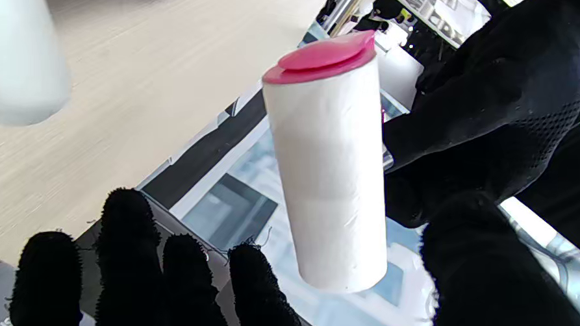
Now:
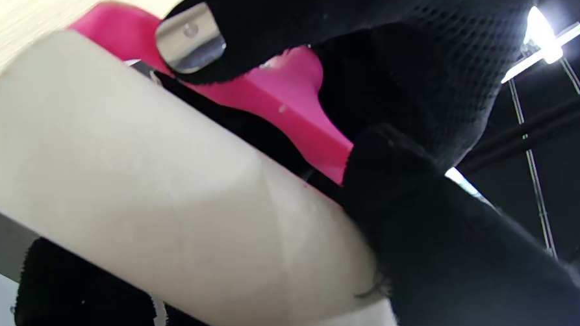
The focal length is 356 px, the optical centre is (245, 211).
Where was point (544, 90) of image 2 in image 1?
out of view
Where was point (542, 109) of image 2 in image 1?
out of view
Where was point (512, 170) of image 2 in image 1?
out of view
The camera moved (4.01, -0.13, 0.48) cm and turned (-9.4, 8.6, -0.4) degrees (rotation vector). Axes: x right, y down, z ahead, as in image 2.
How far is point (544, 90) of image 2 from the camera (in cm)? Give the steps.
In image 1: out of view, so can't triangulate
Depth ≈ 286.7 cm
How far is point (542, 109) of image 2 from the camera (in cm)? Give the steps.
In image 1: out of view, so can't triangulate
Depth ≈ 278.5 cm
